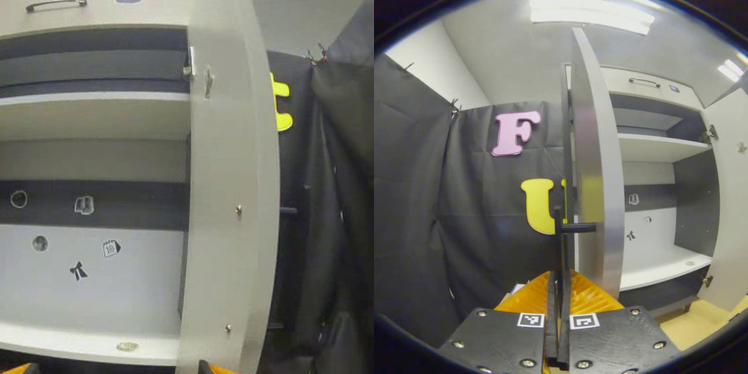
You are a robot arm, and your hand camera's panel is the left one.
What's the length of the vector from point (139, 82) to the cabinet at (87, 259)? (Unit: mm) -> Roughly 480mm
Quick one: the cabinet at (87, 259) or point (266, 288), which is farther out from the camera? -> The cabinet at (87, 259)
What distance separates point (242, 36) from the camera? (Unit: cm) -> Roughly 20.7cm
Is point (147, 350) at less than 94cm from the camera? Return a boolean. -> True
